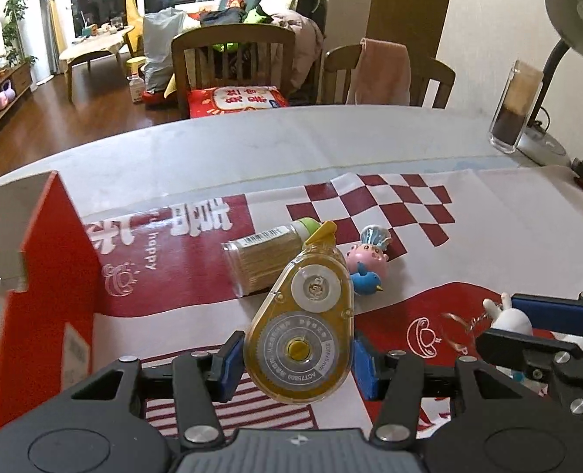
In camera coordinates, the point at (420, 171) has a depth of 41.8 centimeters.
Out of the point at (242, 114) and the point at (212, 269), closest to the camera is the point at (212, 269).
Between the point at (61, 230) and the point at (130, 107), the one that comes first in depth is the point at (61, 230).
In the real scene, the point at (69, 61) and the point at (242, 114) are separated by 296.3 centimeters, point to point.
